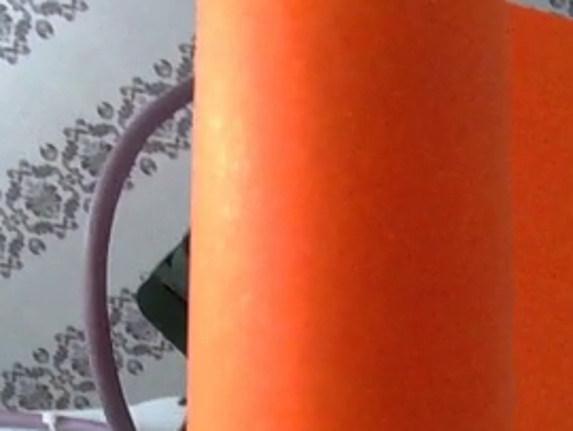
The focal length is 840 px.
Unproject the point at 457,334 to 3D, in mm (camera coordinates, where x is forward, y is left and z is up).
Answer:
(58, -12, -8)

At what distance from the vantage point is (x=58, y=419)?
0.386 metres

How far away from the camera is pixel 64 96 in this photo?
2.300 ft

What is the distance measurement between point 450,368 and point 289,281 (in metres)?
0.013

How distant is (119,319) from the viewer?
707 millimetres

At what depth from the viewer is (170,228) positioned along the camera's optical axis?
69.7cm

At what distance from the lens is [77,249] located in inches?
28.54

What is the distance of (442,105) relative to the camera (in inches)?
2.39

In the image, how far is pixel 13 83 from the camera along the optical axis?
699 mm

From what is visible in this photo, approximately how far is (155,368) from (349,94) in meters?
0.680

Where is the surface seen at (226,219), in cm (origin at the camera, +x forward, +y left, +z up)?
(6.1, 0.4, 0.0)

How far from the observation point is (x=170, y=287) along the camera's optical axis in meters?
0.306

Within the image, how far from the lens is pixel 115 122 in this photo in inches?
27.77

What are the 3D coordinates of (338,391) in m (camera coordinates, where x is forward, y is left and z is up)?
(0.055, -0.004, -0.012)
